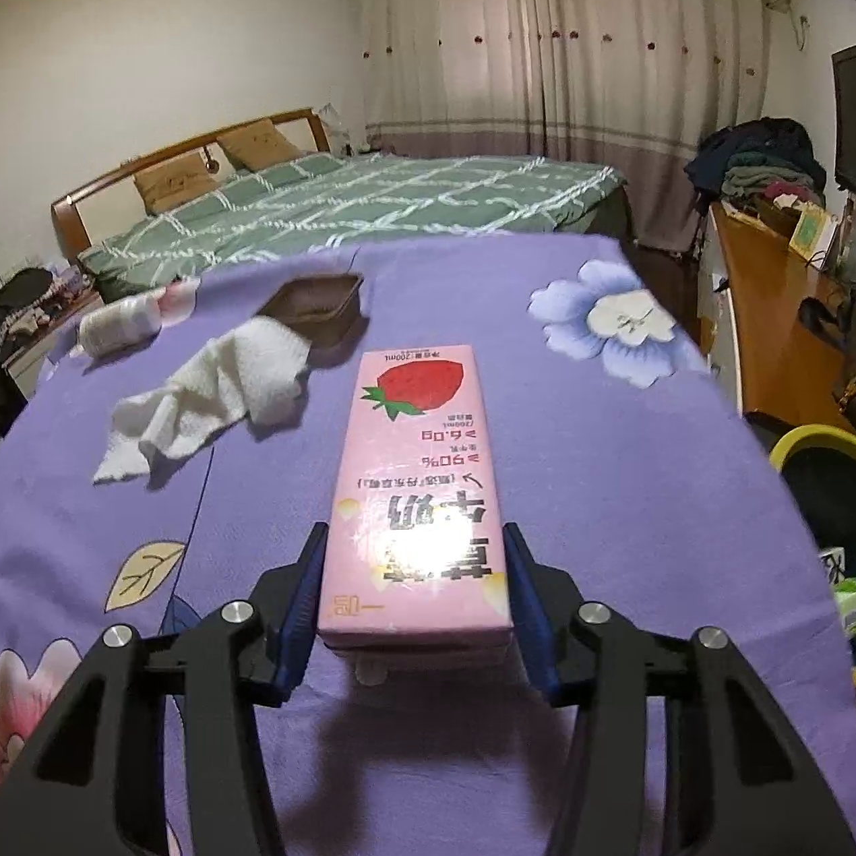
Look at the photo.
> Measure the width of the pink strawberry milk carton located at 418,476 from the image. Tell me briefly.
4.6 centimetres
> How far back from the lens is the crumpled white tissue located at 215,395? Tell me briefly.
Estimated at 23.3 centimetres.
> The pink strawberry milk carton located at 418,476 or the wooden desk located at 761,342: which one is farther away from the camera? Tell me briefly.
The wooden desk, by depth.
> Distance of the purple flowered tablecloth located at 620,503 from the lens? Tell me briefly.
I'd say 16.3 centimetres.
